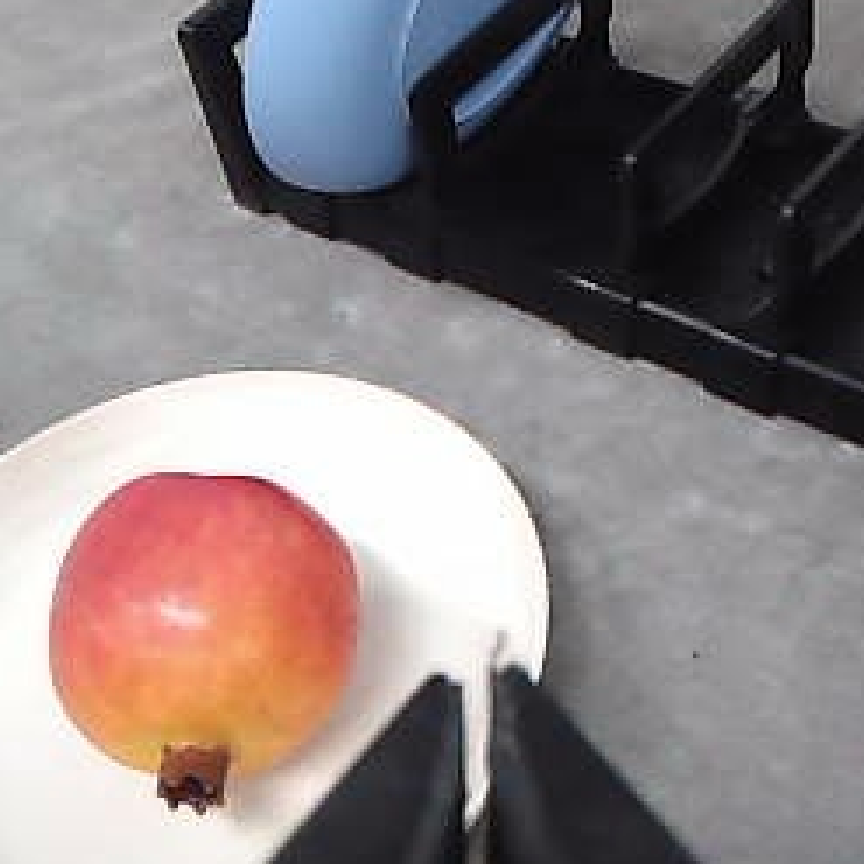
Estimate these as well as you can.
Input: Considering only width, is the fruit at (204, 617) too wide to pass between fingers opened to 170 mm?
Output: no
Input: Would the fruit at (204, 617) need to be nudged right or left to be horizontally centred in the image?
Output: right
